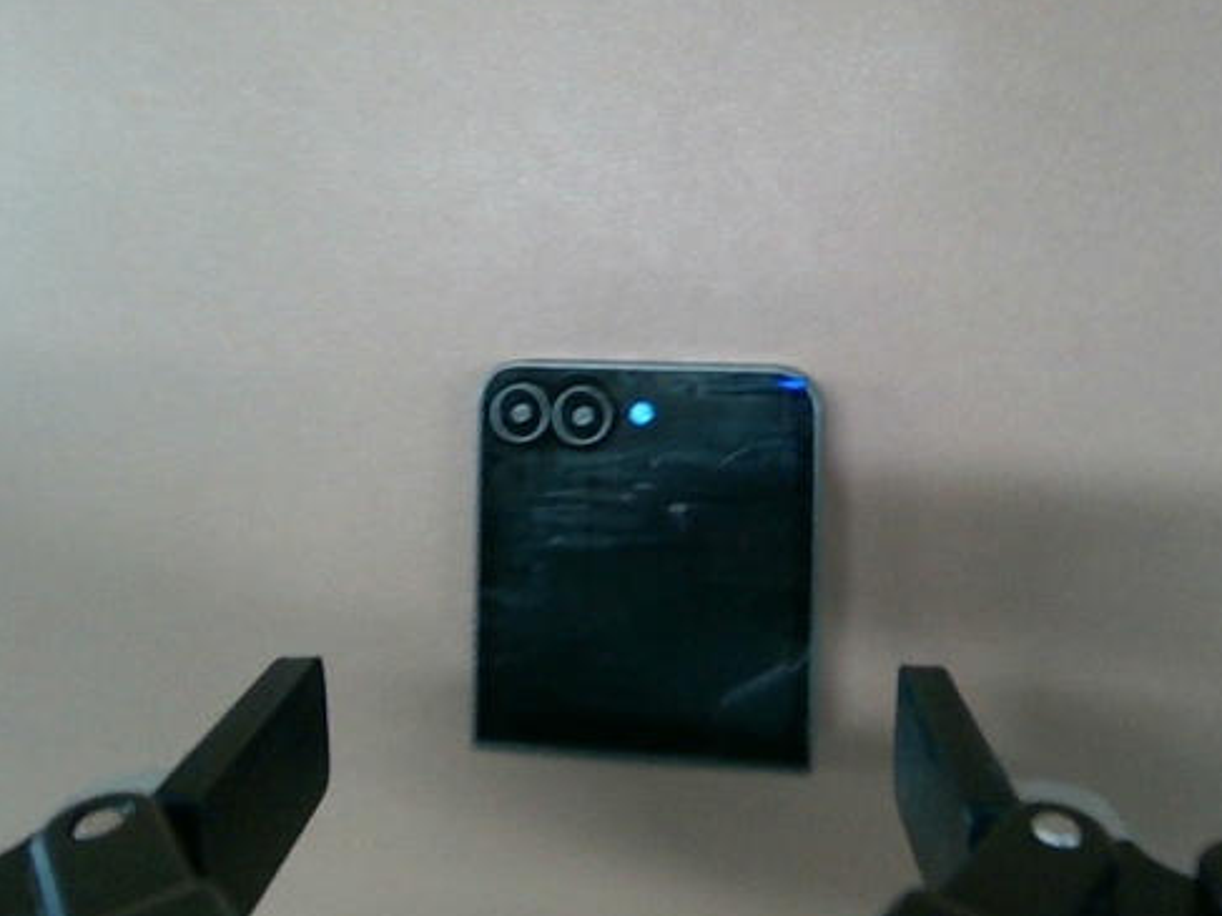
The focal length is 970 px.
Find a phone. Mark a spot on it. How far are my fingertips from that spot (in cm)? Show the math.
Where the fingertips would meet: at (619, 688), depth ≈ 16.4 cm
Phone: at (646, 505), depth ≈ 20.2 cm
Forward = object depth - fingertip depth = 20.2 - 16.4 = 3.8 cm
Right of the fingertips ≈ 0.3 cm
Down from the fingertips ≈ -2.4 cm
Straight-line distance = sqrt(forward^2 + right^2 + down^2) = sqrt(3.8^2 + 0.3^2 + (-2.4)^2) = 4.5 cm
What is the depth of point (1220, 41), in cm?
19.9
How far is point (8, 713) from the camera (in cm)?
23.8
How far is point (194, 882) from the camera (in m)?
0.091
